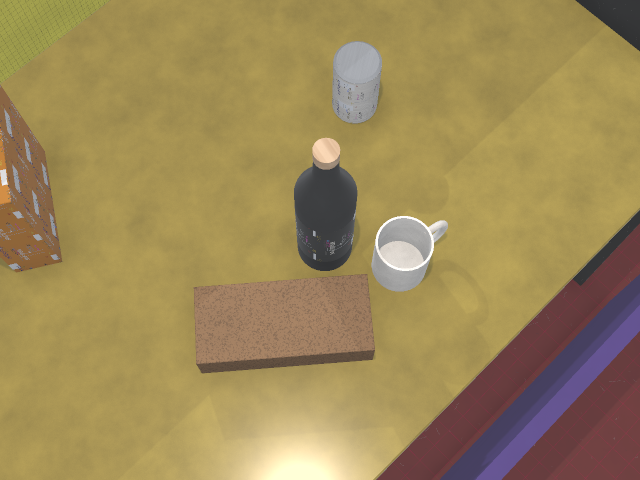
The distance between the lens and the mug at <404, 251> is 1.223 m.
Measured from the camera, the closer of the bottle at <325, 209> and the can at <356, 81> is the bottle.
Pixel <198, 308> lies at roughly 1.138 m from the camera.
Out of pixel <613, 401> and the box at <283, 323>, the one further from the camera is pixel <613, 401>.
